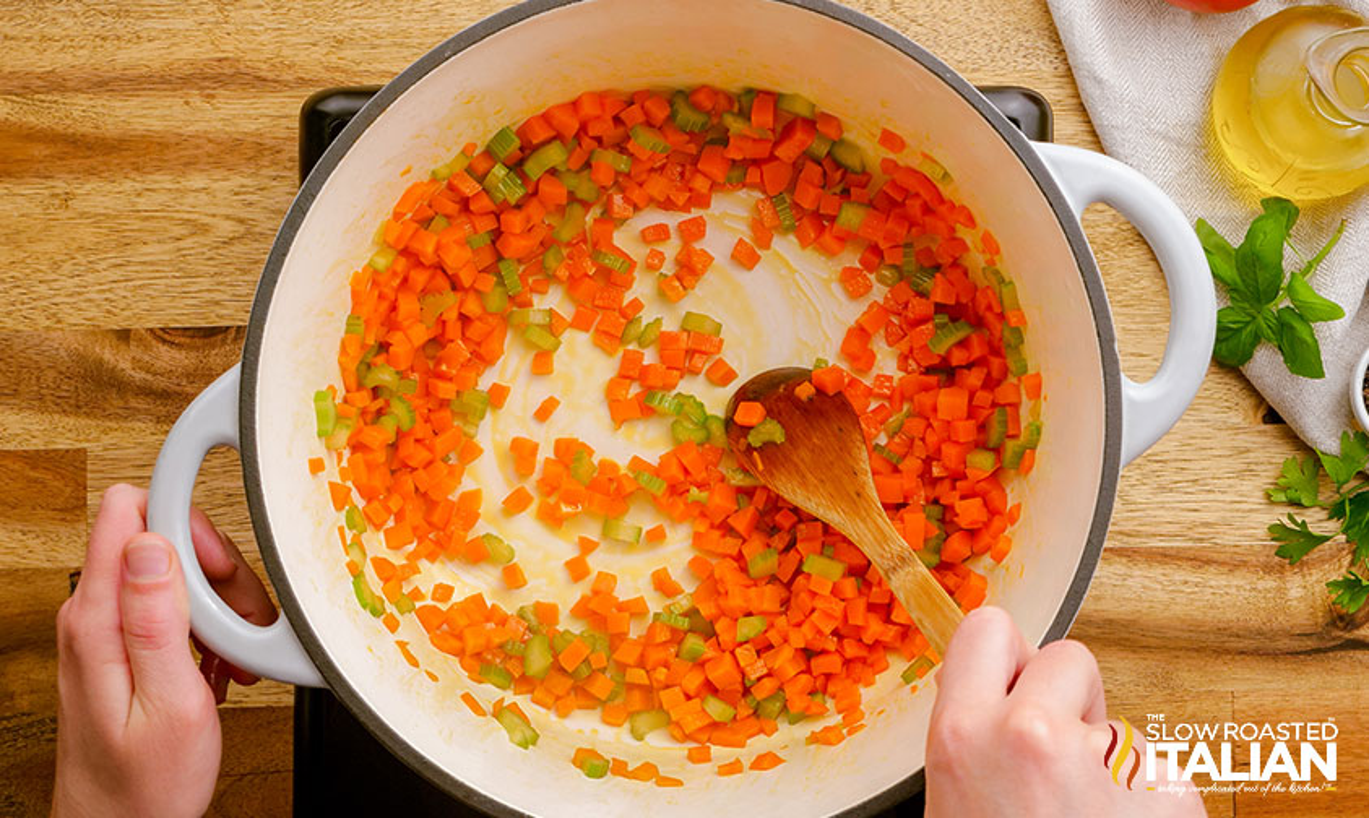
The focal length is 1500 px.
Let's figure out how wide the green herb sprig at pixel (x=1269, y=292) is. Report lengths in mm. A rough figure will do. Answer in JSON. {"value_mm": 53}
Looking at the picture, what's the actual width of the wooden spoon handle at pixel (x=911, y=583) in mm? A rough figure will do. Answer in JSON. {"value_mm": 15}
